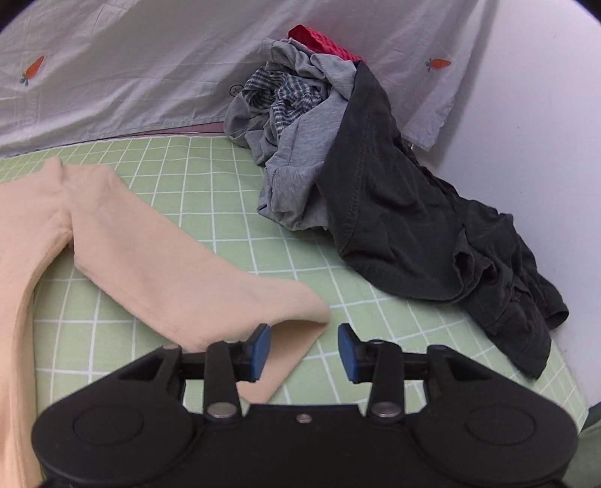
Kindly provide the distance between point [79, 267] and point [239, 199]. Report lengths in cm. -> 21.1
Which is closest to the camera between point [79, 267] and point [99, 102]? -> point [79, 267]
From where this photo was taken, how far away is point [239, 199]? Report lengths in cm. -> 34.3
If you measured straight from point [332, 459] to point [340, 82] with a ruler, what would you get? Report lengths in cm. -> 33.9
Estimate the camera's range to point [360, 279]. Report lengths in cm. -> 29.5
